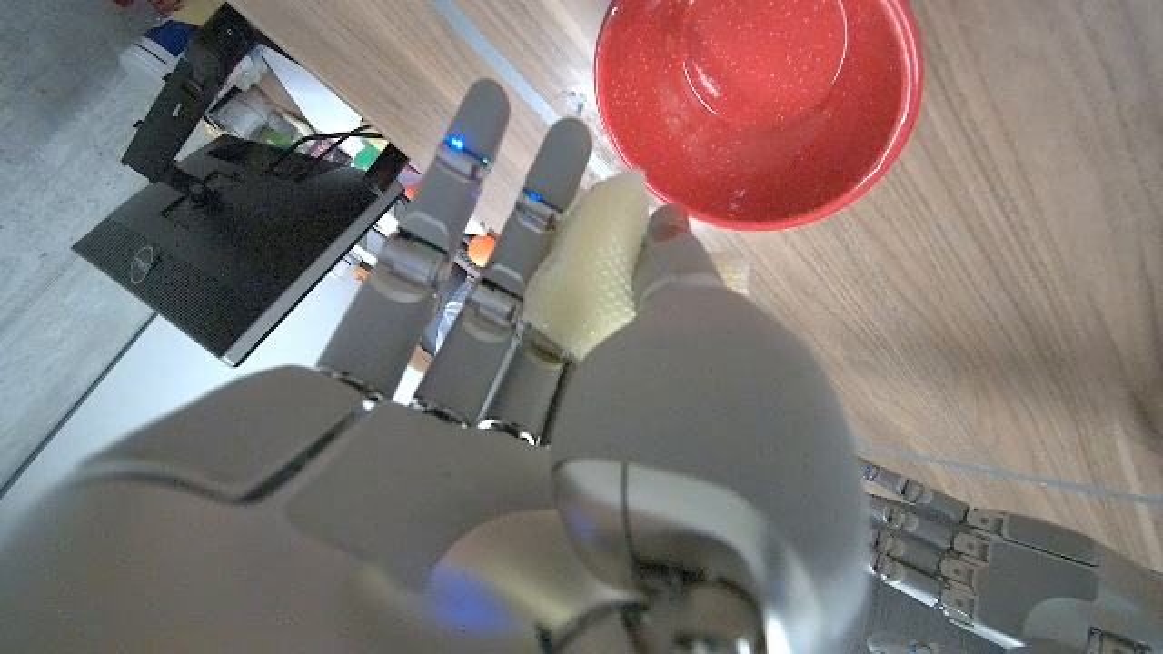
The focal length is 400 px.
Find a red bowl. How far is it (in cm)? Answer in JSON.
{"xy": [755, 99], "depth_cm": 25.0}
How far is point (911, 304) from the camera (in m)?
0.329
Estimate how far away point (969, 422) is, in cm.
42.1
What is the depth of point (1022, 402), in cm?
36.1
